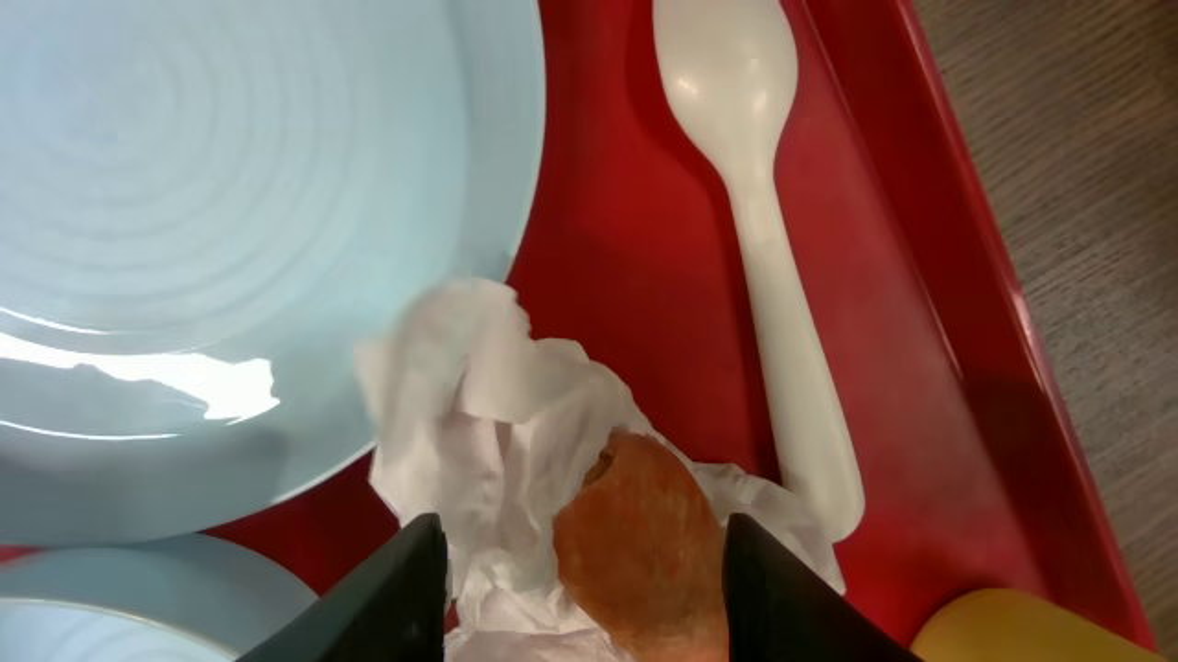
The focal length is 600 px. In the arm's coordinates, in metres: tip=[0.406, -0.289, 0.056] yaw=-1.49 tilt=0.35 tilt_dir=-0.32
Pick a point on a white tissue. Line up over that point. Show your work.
White tissue: at (497, 407)
Spot straight below the gripper: (567, 483)
Error right in the picture ≈ -0.014 m
Error up in the picture ≈ 0.018 m
Picture right, in the arm's axes = (cos(yaw), sin(yaw)) = (cos(-1.49), sin(-1.49)) = (0.081, -0.997)
Picture up, in the arm's axes = (-sin(yaw), cos(yaw)) = (0.997, 0.081)
Move = error right × picture right + error up × picture up = -0.014 × (0.081, -0.997) + 0.018 × (0.997, 0.081) = (0.017, 0.015) m
New position = tip + move = (0.406, -0.289) + (0.017, 0.015) = (0.423, -0.274) m
Length of the move = √(0.017² + 0.015²) = 0.023 m
Lined up to begin with (within 0.02 m)? 0.023 ≥ 0.02, so no
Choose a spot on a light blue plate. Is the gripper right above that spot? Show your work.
Light blue plate: at (271, 149)
Spot straight below the gripper: (567, 483)
Error right in the picture ≈ -0.064 m
Error up in the picture ≈ 0.068 m
Picture right, in the arm's axes = (cos(yaw), sin(yaw)) = (cos(-1.49), sin(-1.49)) = (0.081, -0.997)
Picture up, in the arm's axes = (-sin(yaw), cos(yaw)) = (0.997, 0.081)
Move = error right × picture right + error up × picture up = -0.064 × (0.081, -0.997) + 0.068 × (0.997, 0.081) = (0.063, 0.069) m
New position = tip + move = (0.406, -0.289) + (0.063, 0.069) = (0.469, -0.220) m
Length of the move = √(0.063² + 0.069²) = 0.093 m
Lined up (within 0.02 m)? 0.093 ≥ 0.02, so no
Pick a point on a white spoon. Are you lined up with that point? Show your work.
White spoon: at (722, 37)
Spot straight below the gripper: (567, 483)
Error right in the picture ≈ 0.038 m
Error up in the picture ≈ 0.096 m
Picture right, in the arm's axes = (cos(yaw), sin(yaw)) = (cos(-1.49), sin(-1.49)) = (0.081, -0.997)
Picture up, in the arm's axes = (-sin(yaw), cos(yaw)) = (0.997, 0.081)
Move = error right × picture right + error up × picture up = 0.038 × (0.081, -0.997) + 0.096 × (0.997, 0.081) = (0.099, -0.030) m
New position = tip + move = (0.406, -0.289) + (0.099, -0.030) = (0.505, -0.319) m
Length of the move = √(0.099² + (-0.030)²) = 0.103 m
Lined up (within 0.02 m)? 0.103 ≥ 0.02, so no
